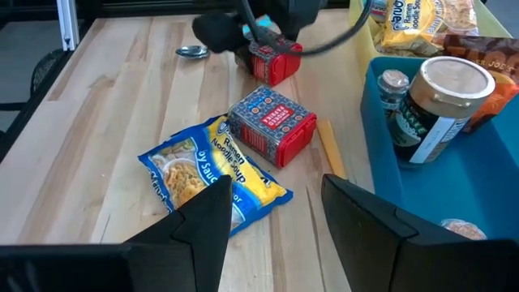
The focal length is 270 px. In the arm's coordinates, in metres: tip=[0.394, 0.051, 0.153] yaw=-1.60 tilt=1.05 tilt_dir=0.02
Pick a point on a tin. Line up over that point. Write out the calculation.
Tin: pixel (272, 60)
Going straight down, the gripper lands at: (282, 282)
Offset right in the image ≈ 0.000 m
Offset up in the image ≈ 0.264 m
Image right, in the arm's axes = (cos(yaw), sin(yaw)) = (cos(-1.60), sin(-1.60)) = (-0.029, -1.000)
Image up, in the arm's axes = (-sin(yaw), cos(yaw)) = (1.000, -0.029)
Move = offset right × image right + offset up × image up = 0.000 × (-0.029, -1.000) + 0.264 × (1.000, -0.029) = (0.264, -0.008) m
Target = tip + move = (0.394, 0.051) + (0.264, -0.008) = (0.658, 0.043) m
Distance to move = √(0.264² + (-0.008)²) = 0.264 m
Lined up before the move (within 0.02 m)? 0.264 ≥ 0.02, so no
